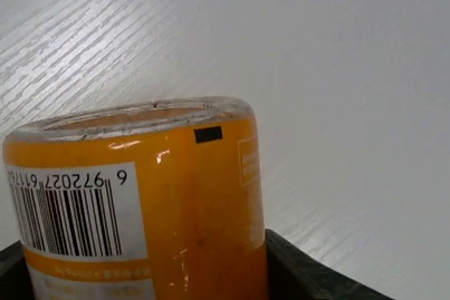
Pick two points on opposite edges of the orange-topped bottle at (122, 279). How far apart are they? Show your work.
Physical span: about 5.5 cm
Edges: (34, 286), (266, 270)
Apparent span = sqrt((266 - 34)^2 + (286 - 270)^2) = 233 px
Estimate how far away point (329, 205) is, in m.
0.162
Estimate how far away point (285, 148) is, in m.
0.160
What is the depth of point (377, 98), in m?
0.164
